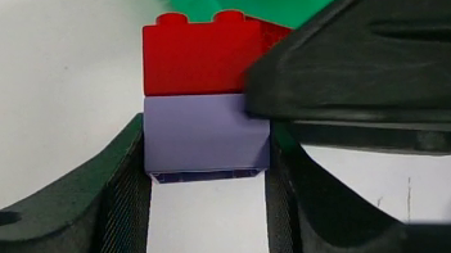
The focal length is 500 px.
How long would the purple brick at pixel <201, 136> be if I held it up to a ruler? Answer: 3.2 cm
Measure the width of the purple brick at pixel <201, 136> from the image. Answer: 2.1 cm
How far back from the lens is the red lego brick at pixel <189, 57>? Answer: 13.1 cm
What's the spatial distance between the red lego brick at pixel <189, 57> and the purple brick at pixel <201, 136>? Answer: 2.1 cm
